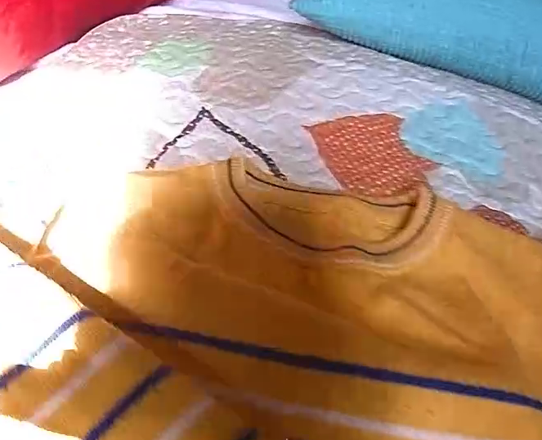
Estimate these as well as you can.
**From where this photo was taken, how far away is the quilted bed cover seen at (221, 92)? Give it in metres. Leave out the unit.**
0.415

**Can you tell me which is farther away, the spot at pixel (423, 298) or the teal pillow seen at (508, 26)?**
teal pillow seen at (508, 26)

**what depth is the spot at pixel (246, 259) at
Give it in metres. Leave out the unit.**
0.267

